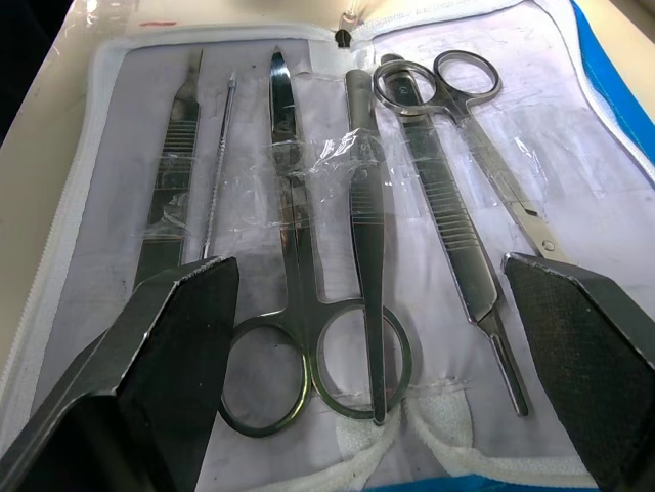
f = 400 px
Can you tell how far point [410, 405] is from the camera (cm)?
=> 8.8cm.
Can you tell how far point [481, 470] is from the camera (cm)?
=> 8.0cm.
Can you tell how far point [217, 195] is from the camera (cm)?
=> 11.6cm.
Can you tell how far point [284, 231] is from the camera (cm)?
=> 11.0cm.
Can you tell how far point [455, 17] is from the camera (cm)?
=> 15.7cm.
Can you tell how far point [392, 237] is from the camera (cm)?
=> 10.9cm.
